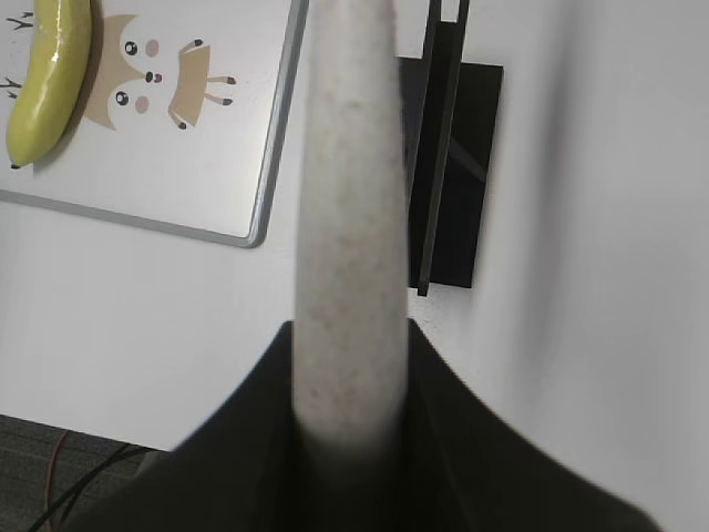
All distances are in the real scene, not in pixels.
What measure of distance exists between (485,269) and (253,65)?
0.751 ft

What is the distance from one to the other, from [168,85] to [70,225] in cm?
13.7

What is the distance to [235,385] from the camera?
0.42 m

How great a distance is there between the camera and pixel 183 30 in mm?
417

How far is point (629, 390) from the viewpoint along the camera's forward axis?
0.38 meters

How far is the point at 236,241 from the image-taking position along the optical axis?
41.2cm

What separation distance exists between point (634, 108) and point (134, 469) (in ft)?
4.07

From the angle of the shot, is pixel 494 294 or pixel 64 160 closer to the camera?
pixel 494 294

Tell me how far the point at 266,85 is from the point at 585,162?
23.6cm

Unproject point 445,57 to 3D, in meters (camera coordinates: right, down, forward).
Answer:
(0.044, -0.093, 0.271)

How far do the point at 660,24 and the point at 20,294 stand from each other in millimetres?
519

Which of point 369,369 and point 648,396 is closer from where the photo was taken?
point 369,369

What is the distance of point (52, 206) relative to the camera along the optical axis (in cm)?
43.7

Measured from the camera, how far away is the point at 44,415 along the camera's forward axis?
0.44 metres

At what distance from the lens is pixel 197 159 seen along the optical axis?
0.42 meters

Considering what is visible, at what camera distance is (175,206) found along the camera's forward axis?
42.0 cm

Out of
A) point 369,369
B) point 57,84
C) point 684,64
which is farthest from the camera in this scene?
point 57,84

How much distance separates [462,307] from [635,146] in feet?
0.53

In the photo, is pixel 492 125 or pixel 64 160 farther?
pixel 64 160

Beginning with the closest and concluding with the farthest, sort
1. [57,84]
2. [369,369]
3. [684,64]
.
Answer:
[369,369], [684,64], [57,84]

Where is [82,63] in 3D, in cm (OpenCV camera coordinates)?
(-20.9, -13.8, 41.8)

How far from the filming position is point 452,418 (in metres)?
0.08

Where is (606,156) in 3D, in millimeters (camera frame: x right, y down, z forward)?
(172, -61, 376)
